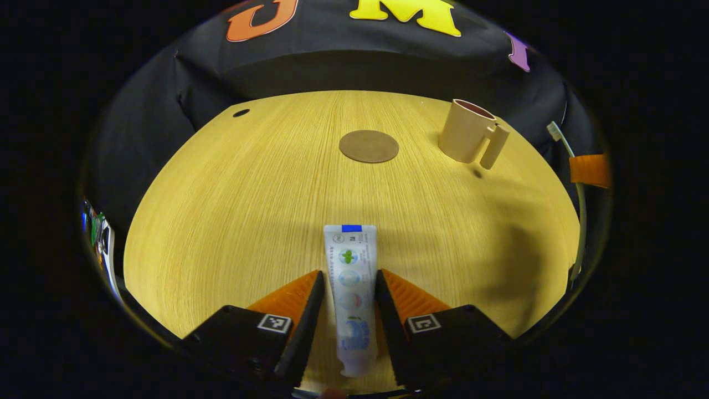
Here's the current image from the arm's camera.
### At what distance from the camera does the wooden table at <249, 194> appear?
18.6cm.

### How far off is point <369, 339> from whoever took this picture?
10.0cm.

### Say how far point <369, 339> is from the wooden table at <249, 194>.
21.0cm.

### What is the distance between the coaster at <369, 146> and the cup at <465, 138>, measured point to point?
14.5cm.

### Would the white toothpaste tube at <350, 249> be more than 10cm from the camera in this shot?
Yes.

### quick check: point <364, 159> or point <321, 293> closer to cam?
Point <321, 293>.

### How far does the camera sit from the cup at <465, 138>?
20.2cm.

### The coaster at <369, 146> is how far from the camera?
24.3cm.

